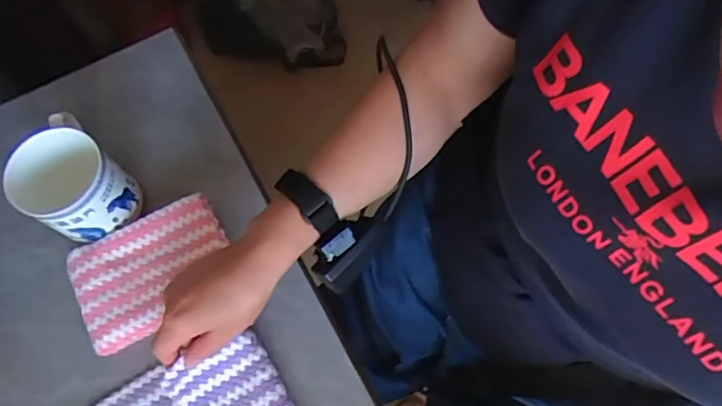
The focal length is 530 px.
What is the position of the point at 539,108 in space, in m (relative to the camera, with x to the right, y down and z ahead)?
(0.095, -0.050, 0.281)

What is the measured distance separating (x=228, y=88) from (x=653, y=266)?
3.563ft

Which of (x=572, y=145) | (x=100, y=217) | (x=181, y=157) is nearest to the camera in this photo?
(x=572, y=145)

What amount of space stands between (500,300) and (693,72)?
0.923 ft

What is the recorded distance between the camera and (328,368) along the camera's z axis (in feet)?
1.59

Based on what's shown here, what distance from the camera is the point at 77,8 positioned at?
3.449 feet

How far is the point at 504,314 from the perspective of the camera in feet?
1.53

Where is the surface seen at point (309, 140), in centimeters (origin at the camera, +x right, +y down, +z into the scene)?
(-12.8, -15.6, 132.0)

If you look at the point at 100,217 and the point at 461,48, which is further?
the point at 100,217

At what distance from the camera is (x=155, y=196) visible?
21.33 inches

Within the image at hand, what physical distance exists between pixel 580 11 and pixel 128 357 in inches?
18.24

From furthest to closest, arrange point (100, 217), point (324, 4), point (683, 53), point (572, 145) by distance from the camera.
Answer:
1. point (324, 4)
2. point (100, 217)
3. point (572, 145)
4. point (683, 53)

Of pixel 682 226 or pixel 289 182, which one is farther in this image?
pixel 289 182

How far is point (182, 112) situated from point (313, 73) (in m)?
0.72

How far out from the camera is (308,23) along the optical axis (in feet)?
3.95

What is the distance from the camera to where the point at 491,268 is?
46.9cm

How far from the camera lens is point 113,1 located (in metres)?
1.09

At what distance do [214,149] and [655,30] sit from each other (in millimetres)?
445

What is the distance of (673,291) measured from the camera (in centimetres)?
26.0

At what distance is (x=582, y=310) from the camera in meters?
0.33

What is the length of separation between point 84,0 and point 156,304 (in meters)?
0.85

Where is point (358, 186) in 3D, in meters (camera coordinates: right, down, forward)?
(-0.002, -0.014, 0.456)

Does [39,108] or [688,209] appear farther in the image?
[39,108]
